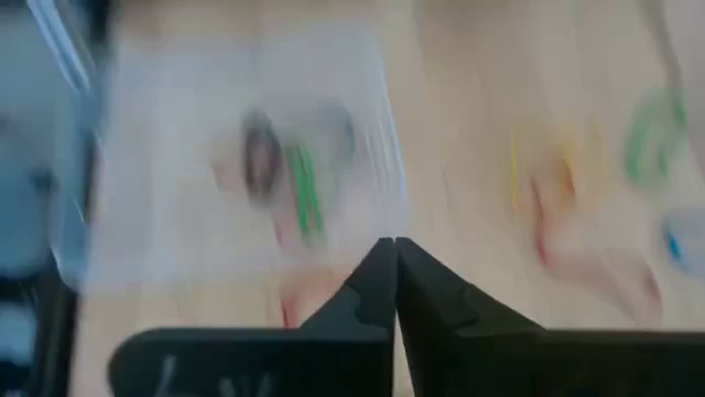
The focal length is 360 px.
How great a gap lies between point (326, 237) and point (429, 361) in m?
0.196

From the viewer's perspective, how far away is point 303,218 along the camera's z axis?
0.872 ft

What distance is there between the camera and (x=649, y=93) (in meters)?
0.280

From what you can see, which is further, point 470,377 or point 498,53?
point 498,53

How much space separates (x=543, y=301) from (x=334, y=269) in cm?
14.7

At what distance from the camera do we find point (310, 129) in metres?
0.285

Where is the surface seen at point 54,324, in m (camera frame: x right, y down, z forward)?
(-0.212, 0.091, 0.255)

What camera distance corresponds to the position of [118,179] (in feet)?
0.924

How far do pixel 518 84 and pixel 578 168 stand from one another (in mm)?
81

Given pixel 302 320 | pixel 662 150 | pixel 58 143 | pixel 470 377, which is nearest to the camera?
pixel 470 377

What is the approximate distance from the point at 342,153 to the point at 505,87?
142 mm

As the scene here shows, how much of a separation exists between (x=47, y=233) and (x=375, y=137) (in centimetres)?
26.3

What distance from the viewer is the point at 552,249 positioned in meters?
0.253

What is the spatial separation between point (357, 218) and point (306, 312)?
75 millimetres

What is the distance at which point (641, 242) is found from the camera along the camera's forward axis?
0.827 feet

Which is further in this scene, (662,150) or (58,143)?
(58,143)

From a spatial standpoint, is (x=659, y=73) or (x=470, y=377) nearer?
(x=470, y=377)

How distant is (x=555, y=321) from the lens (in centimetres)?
24.1

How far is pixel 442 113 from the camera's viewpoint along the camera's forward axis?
28.4cm

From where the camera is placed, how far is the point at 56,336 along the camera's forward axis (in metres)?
0.253

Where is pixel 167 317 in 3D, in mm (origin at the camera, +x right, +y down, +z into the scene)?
(-130, 85, 253)

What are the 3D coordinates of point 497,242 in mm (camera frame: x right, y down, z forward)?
(106, 32, 257)

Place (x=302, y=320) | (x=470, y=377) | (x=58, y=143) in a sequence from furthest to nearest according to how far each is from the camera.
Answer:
(x=58, y=143) > (x=302, y=320) > (x=470, y=377)
